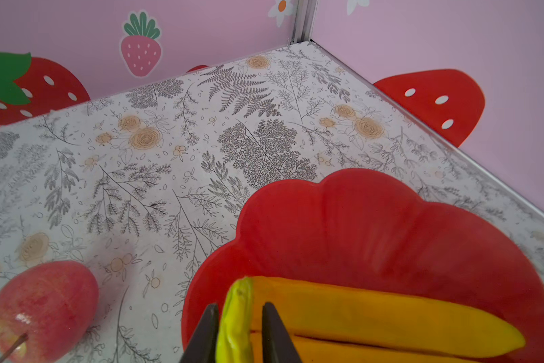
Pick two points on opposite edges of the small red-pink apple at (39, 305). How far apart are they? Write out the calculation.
True span ≈ 5.9 cm
Opposite edges: (13, 278), (75, 343)
Apparent span = √((75 - 13)² + (343 - 278)²) = 90 px
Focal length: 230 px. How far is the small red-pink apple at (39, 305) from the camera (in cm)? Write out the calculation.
Distance = focal length × true span / apparent span = 230 × 5.9 / 90 = 15.1 cm
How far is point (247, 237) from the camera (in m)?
0.180
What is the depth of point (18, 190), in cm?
25.9
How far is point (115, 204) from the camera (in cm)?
24.9
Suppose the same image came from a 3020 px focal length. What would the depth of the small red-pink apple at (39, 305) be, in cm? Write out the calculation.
Distance = focal length × true span / apparent span = 3020 × 5.9 / 90 = 198.0 cm
